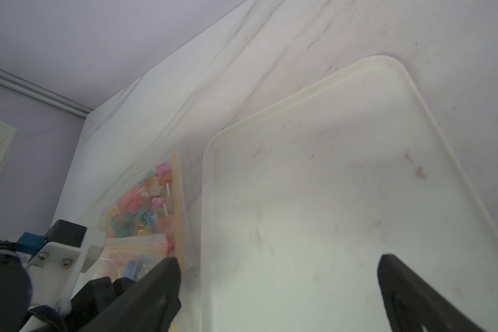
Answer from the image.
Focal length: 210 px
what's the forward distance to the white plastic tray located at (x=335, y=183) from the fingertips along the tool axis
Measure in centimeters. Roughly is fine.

Roughly 11 centimeters.

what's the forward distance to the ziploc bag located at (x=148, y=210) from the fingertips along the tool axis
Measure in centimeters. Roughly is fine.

Roughly 19 centimeters.

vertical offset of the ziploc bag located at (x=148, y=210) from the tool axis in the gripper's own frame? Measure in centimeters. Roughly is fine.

It's 14 centimeters down in the gripper's frame.

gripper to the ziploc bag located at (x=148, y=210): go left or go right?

I'd say left.

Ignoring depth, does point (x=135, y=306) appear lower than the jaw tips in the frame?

Yes.

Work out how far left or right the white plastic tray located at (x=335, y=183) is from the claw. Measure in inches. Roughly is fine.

From here, 2 inches to the right.

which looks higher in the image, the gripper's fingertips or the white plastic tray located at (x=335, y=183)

In the image, the white plastic tray located at (x=335, y=183) appears higher than the gripper's fingertips.

